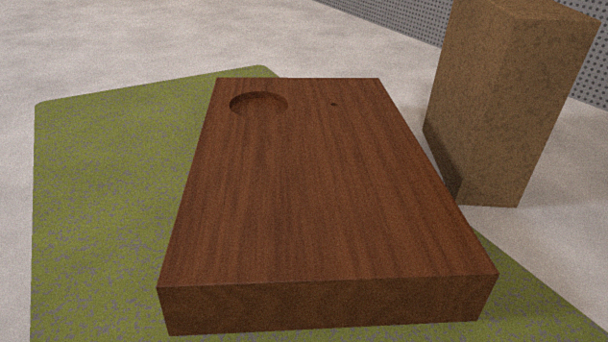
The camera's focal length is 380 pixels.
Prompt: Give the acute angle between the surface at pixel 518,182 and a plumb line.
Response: roughly 0 deg

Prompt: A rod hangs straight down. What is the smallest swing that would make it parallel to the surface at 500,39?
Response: roughly 0 deg

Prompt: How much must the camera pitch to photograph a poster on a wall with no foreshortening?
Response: roughly 37 deg

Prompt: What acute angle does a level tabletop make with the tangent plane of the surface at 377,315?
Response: roughly 90 deg

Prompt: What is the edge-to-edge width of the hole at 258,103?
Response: roughly 1.8 in

